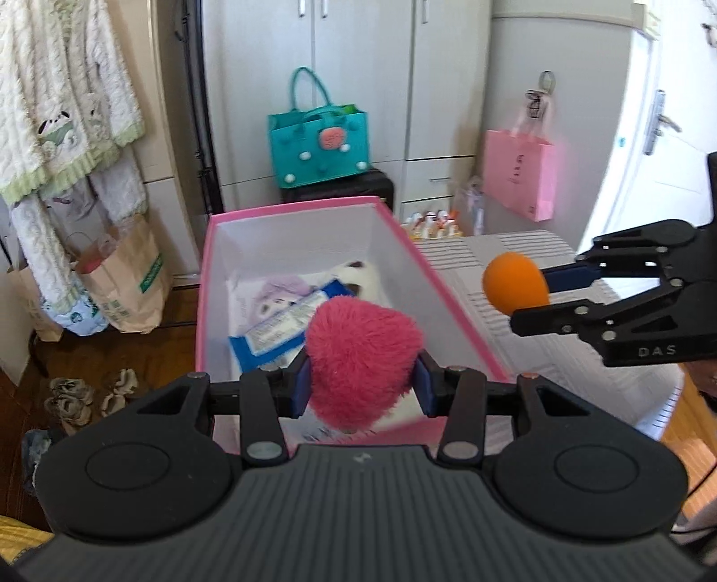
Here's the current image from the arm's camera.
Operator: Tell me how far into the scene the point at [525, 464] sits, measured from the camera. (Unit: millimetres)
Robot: 51 mm
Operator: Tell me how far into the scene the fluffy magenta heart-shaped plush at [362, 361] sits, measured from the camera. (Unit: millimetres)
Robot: 134 mm
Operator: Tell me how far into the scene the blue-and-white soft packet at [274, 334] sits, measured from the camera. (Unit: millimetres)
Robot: 317 mm
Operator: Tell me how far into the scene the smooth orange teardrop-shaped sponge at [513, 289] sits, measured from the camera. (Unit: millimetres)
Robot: 194 mm
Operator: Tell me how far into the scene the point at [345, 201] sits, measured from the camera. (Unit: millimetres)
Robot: 404 mm
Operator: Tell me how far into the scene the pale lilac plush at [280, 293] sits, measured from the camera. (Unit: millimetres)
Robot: 372 mm
